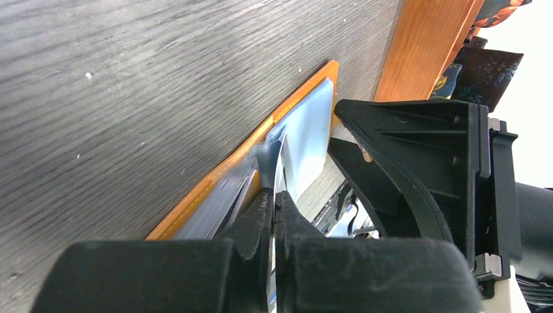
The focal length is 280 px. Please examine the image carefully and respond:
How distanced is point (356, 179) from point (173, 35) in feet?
0.558

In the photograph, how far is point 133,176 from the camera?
89mm

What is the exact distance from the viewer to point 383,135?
172 mm

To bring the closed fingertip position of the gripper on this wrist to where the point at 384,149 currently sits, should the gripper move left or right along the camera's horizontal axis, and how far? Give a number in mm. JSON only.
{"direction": "right", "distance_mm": 66}

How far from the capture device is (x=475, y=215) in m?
0.144

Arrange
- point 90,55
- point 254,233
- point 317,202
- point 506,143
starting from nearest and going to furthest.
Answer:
point 90,55, point 254,233, point 506,143, point 317,202

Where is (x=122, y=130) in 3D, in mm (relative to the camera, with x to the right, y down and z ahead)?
(-43, -8, 78)

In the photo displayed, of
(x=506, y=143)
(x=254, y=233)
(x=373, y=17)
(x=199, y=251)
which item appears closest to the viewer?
(x=199, y=251)

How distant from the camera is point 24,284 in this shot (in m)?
0.076

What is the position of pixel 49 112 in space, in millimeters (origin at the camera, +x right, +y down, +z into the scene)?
(-50, -10, 62)

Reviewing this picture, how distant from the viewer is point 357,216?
0.498m

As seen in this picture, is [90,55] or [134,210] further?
[134,210]

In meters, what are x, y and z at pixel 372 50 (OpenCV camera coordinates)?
(0.075, -0.085, 0.220)

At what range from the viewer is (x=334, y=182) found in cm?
32.7

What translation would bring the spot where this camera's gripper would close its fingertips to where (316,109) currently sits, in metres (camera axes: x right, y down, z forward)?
(0.026, -0.047, 0.017)

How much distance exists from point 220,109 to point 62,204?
0.058 m

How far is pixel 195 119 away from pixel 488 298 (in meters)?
0.150

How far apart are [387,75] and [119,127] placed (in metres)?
0.256

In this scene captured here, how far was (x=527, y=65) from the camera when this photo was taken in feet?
1.622

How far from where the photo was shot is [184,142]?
100mm

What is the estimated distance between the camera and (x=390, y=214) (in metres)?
0.200

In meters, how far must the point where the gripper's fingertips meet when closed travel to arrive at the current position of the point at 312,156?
0.056

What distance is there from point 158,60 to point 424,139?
0.148 m

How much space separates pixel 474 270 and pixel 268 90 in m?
0.127

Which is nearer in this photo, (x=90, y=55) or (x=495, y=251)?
(x=90, y=55)

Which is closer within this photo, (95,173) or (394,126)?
(95,173)

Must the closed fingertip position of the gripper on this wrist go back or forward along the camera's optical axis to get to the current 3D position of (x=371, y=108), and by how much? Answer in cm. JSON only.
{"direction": "forward", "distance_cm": 3.6}
